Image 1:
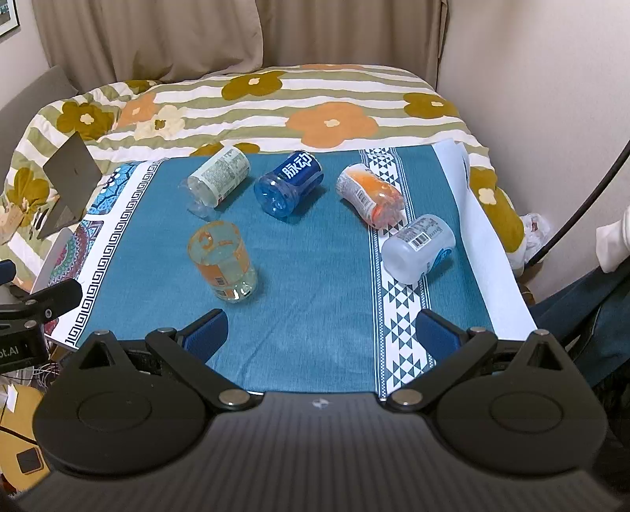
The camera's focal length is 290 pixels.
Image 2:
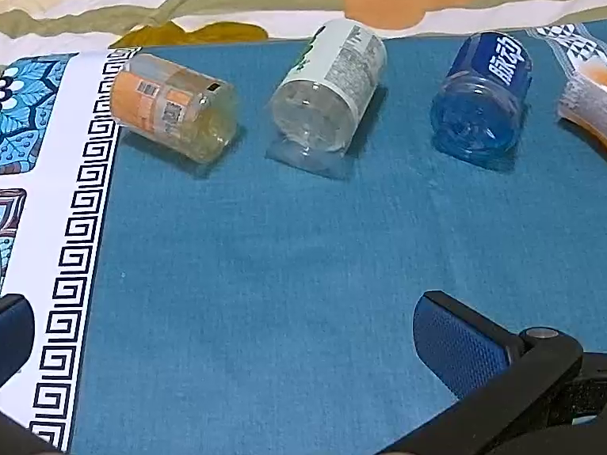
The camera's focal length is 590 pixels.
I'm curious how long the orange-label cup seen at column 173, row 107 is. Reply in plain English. My estimate is 96 millimeters.
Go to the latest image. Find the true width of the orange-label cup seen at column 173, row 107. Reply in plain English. Best guess: 58 millimeters.
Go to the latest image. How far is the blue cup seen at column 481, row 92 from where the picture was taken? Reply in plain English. Its depth is about 369 millimeters.
